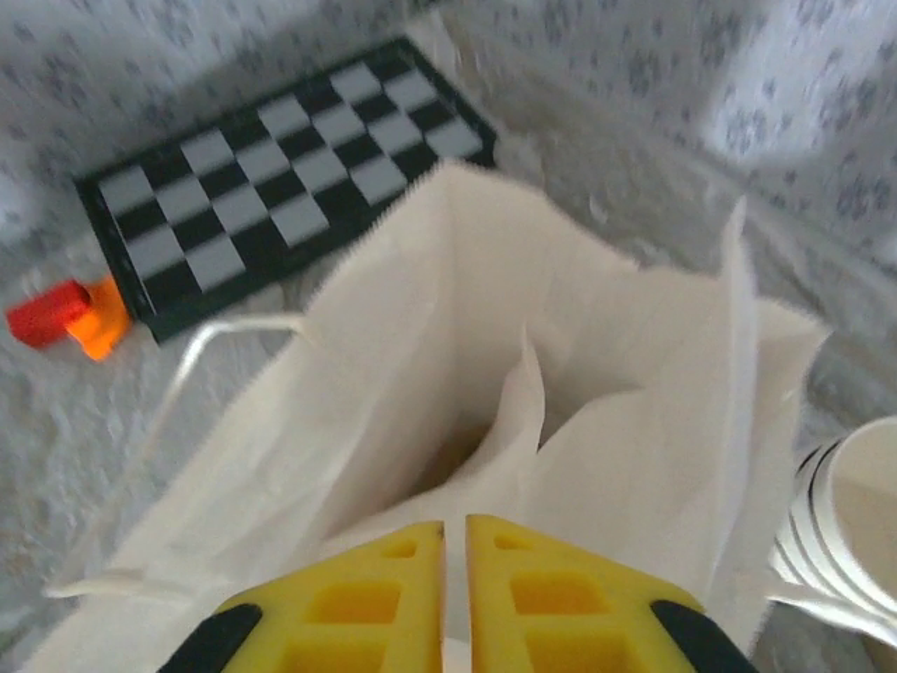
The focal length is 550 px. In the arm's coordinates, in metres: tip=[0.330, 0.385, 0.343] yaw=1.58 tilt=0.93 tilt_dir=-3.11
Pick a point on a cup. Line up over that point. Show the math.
Cup: at (859, 491)
Spot straight below the gripper: (470, 604)
Gap right in the picture: about 0.174 m
Gap up in the picture: about 0.037 m
Picture right, in the arm's axes = (cos(yaw), sin(yaw)) = (cos(1.58), sin(1.58)) = (-0.009, 1.000)
Picture up, in the arm's axes = (-sin(yaw), cos(yaw)) = (-1.000, -0.009)
Move = gap right * picture right + gap up * picture up = 0.174 * (-0.009, 1.000) + 0.037 * (-1.000, -0.009) = (-0.039, 0.174) m
Target = tip + move = (0.330, 0.385) + (-0.039, 0.174) = (0.291, 0.559) m
Length of the move = sqrt((-0.039)^2 + 0.174^2) = 0.178 m
Already lined up (within 0.02 m)? 0.178 >= 0.02, so no
